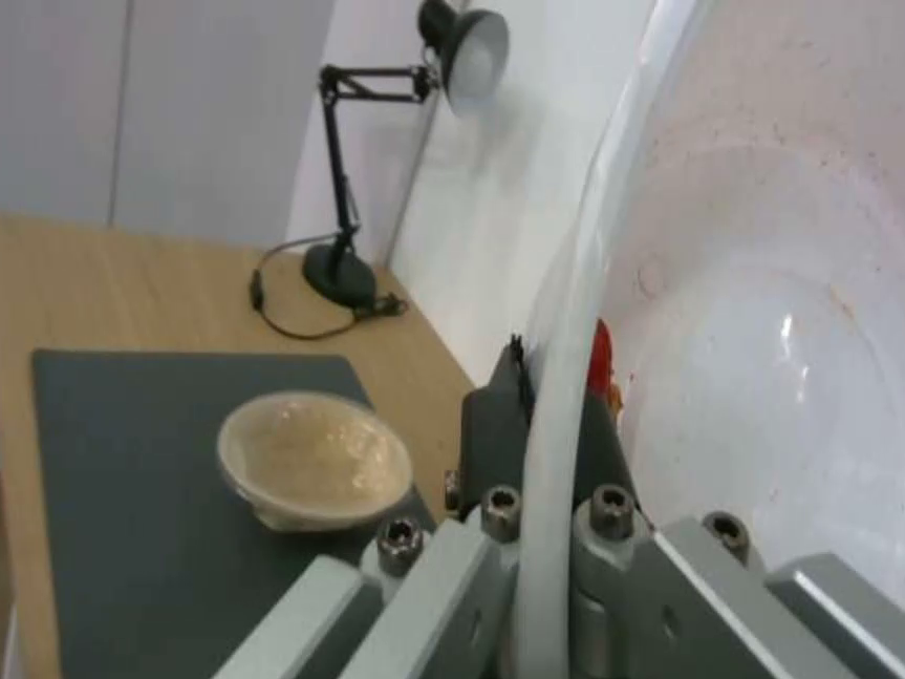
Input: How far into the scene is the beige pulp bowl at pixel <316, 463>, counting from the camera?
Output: I'd estimate 61.8 cm.
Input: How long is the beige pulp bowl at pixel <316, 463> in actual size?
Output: I'd guess 21.3 cm.
